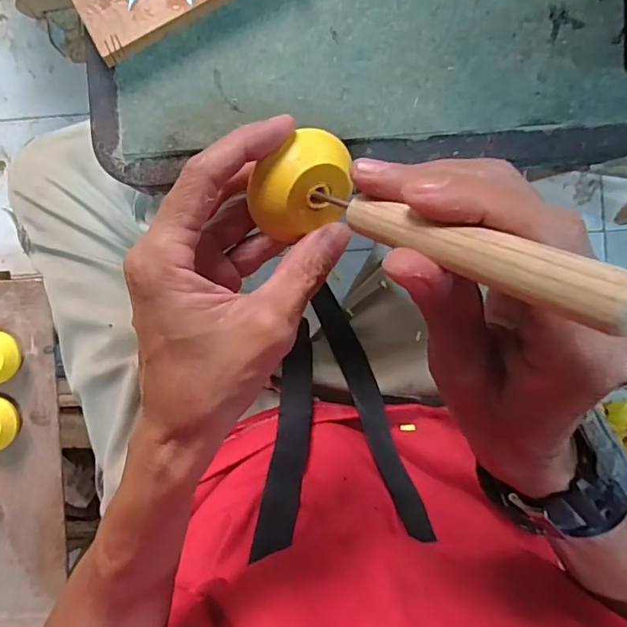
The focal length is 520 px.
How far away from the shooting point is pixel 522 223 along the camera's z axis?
144 mm

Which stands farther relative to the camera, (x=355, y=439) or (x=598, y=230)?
(x=598, y=230)

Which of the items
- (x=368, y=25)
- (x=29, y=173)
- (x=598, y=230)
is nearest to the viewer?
(x=368, y=25)

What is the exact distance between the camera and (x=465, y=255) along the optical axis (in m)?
0.148

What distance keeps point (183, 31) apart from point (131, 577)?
296 millimetres

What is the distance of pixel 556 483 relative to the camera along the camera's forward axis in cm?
24.7

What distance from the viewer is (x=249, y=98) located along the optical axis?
0.305 m

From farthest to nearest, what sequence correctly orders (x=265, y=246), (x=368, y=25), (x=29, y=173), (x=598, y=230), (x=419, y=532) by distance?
(x=598, y=230)
(x=29, y=173)
(x=419, y=532)
(x=368, y=25)
(x=265, y=246)

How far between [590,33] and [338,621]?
356 millimetres

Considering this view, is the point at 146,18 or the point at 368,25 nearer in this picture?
the point at 146,18

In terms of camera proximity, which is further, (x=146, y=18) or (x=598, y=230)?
(x=598, y=230)

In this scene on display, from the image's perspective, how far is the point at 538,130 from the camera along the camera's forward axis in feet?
1.098

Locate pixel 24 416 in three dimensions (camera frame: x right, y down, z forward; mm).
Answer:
(-283, 100, 477)

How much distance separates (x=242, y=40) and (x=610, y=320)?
268 millimetres

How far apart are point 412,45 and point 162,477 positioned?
280 mm

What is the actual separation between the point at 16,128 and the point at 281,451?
34.64 inches

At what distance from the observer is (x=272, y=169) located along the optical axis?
20.7 cm

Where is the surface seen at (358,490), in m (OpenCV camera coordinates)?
(0.027, 0.121, 0.385)

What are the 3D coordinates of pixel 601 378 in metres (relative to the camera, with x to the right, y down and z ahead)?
(0.078, 0.017, 0.162)

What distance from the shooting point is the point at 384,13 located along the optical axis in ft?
1.019

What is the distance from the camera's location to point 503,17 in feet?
1.053

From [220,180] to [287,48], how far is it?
0.157 metres

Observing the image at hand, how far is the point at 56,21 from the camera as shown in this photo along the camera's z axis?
0.334 meters
